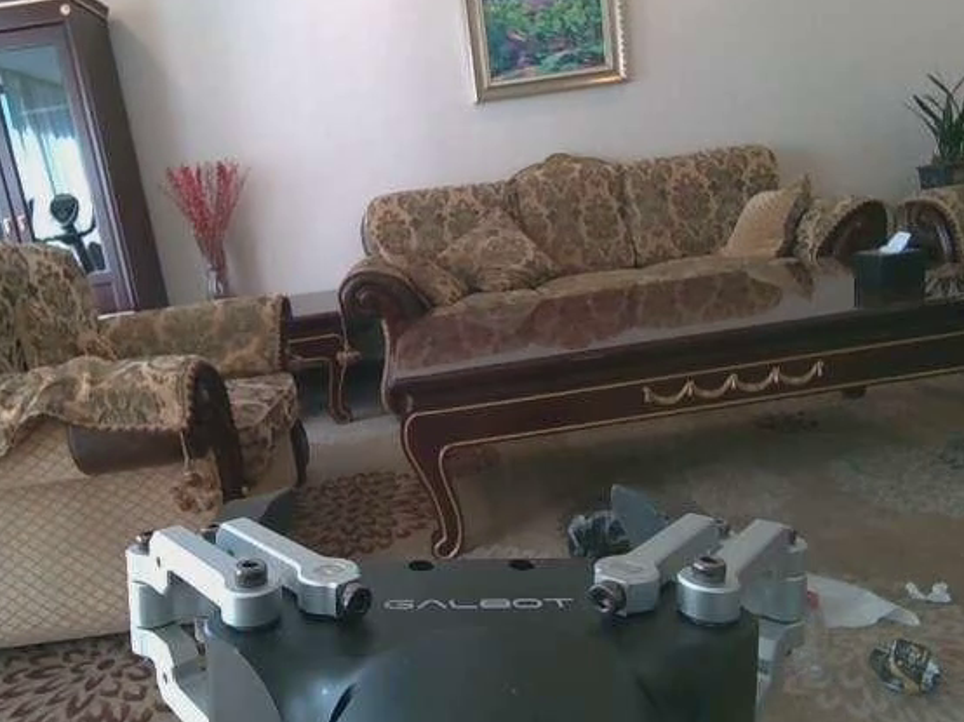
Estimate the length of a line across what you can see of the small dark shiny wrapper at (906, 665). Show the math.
True size ≈ 8.6 cm
Edge pixels: (898, 690), (914, 642)
Size in the image = √((914 - 898)² + (690 - 642)²) = 51 px
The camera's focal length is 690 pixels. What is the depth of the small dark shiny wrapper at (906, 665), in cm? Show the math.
Distance from the camera = focal length · true size / size in the image = 690 · 8.6 / 51 = 116.4 cm
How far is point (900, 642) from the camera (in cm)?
120.3
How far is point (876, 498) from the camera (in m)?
1.774
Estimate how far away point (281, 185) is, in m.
3.614
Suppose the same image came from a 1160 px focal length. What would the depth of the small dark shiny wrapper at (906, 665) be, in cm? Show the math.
Distance from the camera = focal length · true size / size in the image = 1160 · 8.6 / 51 = 195.6 cm
